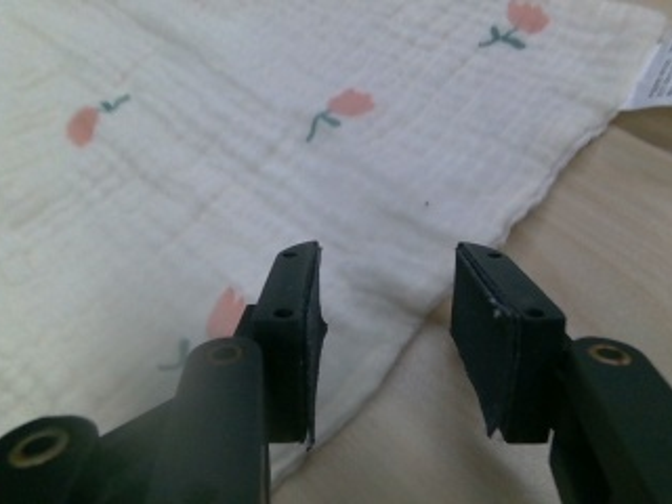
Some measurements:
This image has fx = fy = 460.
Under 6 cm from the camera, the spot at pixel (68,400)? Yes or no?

no

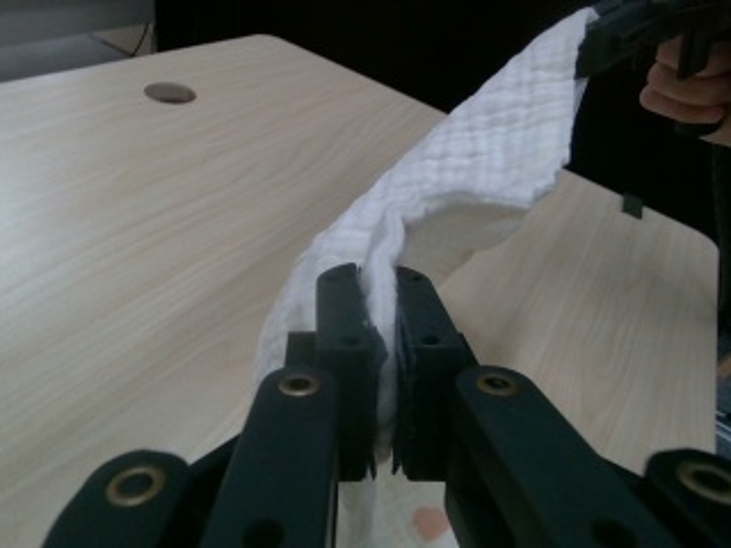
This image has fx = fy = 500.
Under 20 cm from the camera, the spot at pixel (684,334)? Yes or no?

no

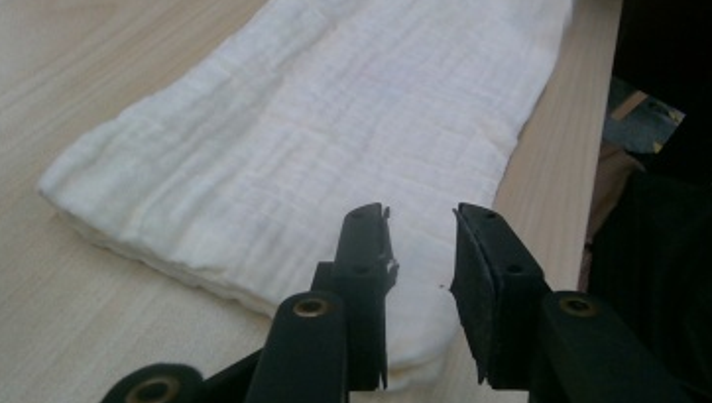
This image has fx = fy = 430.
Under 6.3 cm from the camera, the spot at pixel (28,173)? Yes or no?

no

